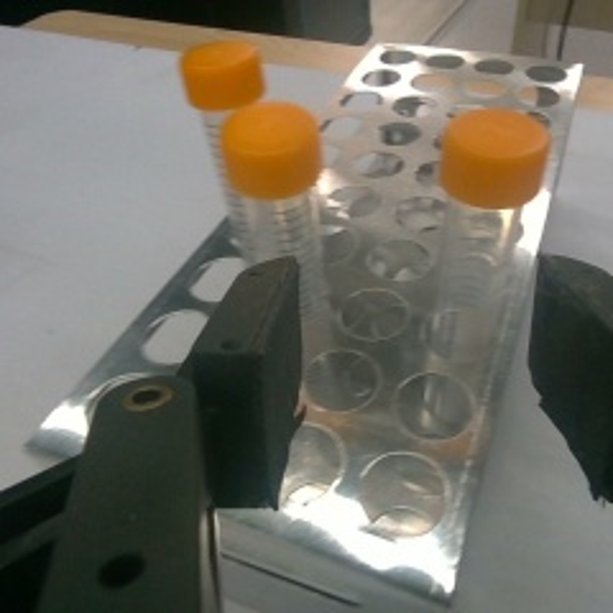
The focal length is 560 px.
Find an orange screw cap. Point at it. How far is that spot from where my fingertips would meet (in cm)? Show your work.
Where the fingertips would meet: at (421, 338), depth ~ 11.2 cm
Orange screw cap: at (272, 139), depth ~ 11.2 cm
Ahead = object depth - fingertip depth = 11.2 - 11.2 = 0.0 cm
Right of the fingertips ~ -3.0 cm
Down from the fingertips ~ -4.0 cm
Total distance = sqrt(ahead**2 + right**2 + down**2) = sqrt(0.0**2 + (-3.0)**2 + (-4.0)**2) = 5.0 cm
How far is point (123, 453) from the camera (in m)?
0.06
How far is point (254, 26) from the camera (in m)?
1.49
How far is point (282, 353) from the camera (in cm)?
8.6
